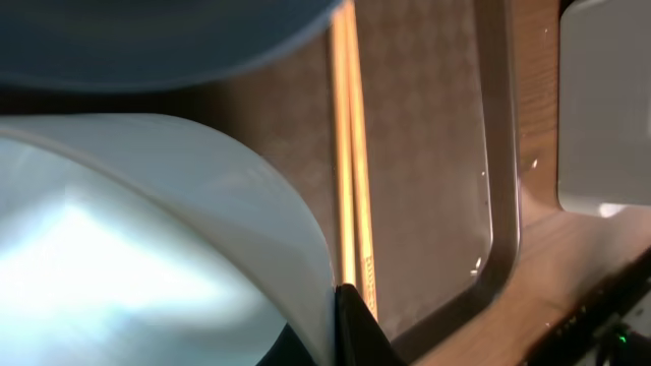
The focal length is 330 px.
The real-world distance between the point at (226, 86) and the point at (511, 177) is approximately 203 millimetres.
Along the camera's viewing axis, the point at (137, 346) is 118 millimetres out.
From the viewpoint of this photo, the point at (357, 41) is 165 millimetres away.
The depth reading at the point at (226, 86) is 141 millimetres.
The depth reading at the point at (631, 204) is 242 millimetres.
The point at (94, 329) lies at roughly 111 millimetres from the camera.
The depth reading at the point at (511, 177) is 237 millimetres.
